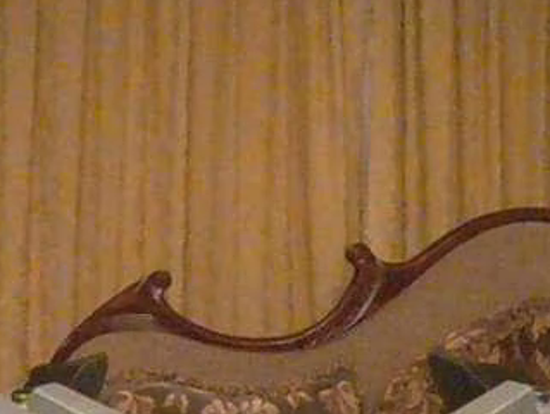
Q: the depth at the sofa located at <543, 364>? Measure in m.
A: 1.67 m
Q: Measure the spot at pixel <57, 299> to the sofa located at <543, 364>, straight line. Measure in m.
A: 1.56 m
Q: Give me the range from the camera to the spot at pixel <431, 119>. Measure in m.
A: 2.50 m
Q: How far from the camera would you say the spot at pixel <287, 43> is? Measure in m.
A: 2.43 m
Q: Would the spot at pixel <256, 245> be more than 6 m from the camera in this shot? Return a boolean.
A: False
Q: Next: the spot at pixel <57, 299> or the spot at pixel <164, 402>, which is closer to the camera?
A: The spot at pixel <164, 402>
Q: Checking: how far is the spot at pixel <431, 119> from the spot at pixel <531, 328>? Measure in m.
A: 1.01 m
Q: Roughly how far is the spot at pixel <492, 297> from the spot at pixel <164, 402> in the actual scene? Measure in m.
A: 0.92 m
